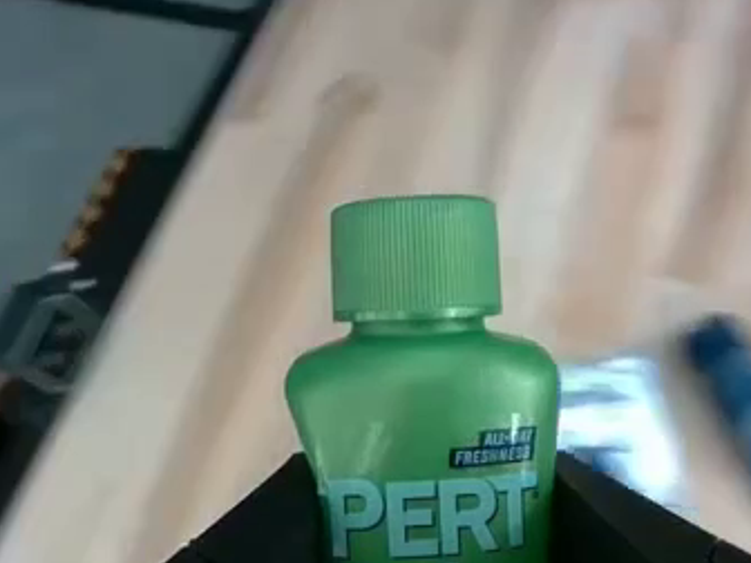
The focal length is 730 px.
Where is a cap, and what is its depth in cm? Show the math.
Location: (414, 242)
Endpoints: (331, 260), (496, 255)
Span in the image = sqrt((496 - 331)**2 + (260 - 255)**2) = 165 px
Real span ~ 2.1 cm
Depth = focal length * real span / span in the image = 730 * 2.1 / 165 = 9.3 cm
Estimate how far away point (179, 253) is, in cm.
43.4
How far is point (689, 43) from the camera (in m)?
0.45
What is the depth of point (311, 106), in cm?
46.7
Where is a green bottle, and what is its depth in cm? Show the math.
Location: (419, 396)
Endpoints: (320, 485), (550, 485)
Span in the image = 550 - 320 = 230 px
Real span ~ 2.9 cm
Depth = focal length * real span / span in the image = 730 * 2.9 / 230 = 9.2 cm
